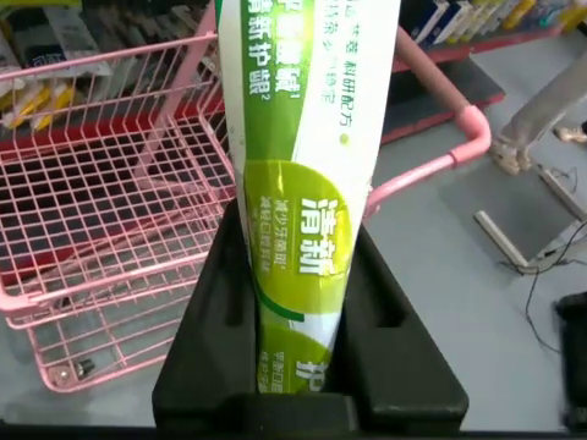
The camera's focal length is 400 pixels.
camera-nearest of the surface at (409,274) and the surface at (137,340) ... the surface at (137,340)
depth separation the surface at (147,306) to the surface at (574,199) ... 1.13 metres
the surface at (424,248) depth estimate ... 1.67 metres
